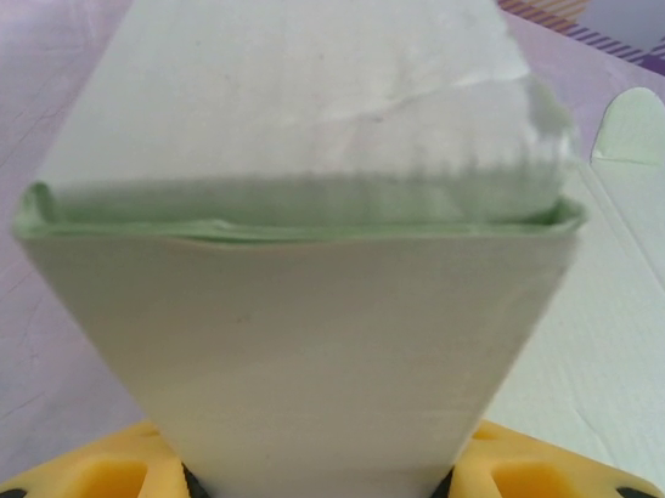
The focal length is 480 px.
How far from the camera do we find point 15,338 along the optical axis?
17.0 cm

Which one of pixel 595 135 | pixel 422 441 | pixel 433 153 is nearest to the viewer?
pixel 433 153

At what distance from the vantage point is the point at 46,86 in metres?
0.244

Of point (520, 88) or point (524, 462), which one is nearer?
point (520, 88)

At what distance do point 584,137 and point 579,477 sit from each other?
1.160 ft

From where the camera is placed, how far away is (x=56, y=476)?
65 mm

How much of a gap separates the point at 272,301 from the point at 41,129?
234mm

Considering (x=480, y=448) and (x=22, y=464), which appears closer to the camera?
(x=480, y=448)

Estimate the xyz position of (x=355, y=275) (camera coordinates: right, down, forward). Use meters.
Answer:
(0.002, 0.002, 0.045)

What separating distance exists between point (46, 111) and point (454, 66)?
0.247 m

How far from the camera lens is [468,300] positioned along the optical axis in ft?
0.154

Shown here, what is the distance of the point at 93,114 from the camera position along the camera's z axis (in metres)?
0.048

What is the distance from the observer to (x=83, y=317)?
48 mm

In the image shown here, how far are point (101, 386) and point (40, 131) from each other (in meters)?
0.134

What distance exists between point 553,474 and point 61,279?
6.8cm

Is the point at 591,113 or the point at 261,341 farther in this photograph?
the point at 591,113

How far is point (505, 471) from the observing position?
0.225 feet

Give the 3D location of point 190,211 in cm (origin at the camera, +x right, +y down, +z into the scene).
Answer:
(-1.3, -0.3, 4.3)

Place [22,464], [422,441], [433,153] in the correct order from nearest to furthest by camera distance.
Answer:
[433,153]
[422,441]
[22,464]

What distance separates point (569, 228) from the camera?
42 millimetres

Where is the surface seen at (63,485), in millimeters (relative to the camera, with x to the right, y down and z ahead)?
(-37, 32, 63)

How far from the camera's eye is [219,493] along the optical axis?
0.081 meters
